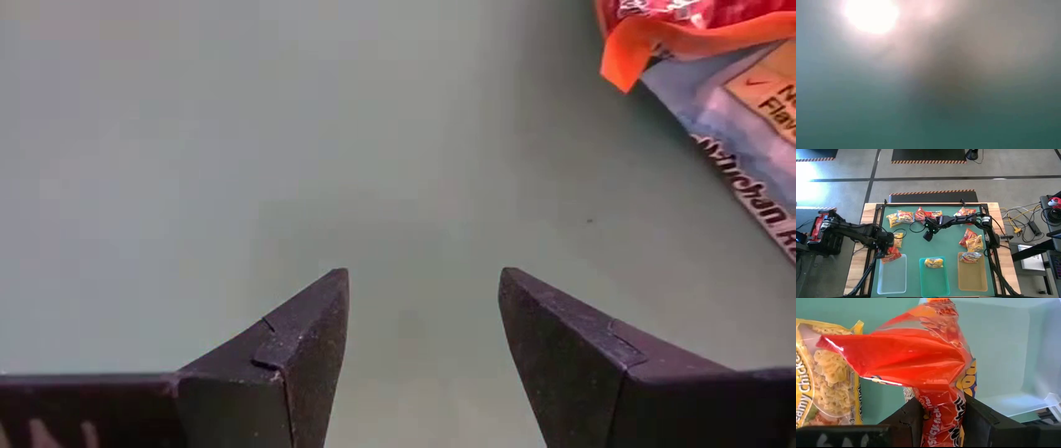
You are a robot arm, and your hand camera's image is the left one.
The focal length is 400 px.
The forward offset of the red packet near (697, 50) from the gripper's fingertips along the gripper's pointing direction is 1.3cm.
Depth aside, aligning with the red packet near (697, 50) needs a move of 6.4cm right and 6.2cm up.
